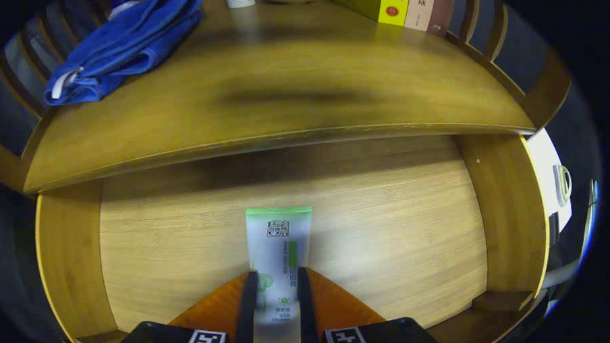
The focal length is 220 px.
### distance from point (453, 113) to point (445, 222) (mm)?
About 131 millimeters.

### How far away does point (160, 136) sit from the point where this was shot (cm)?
About 13.2 centimeters.

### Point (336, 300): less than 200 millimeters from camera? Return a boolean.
True

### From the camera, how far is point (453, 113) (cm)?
About 14.9 centimeters.

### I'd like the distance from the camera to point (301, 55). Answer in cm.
About 17.3 centimeters.

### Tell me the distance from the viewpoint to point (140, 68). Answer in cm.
About 15.2 centimeters.

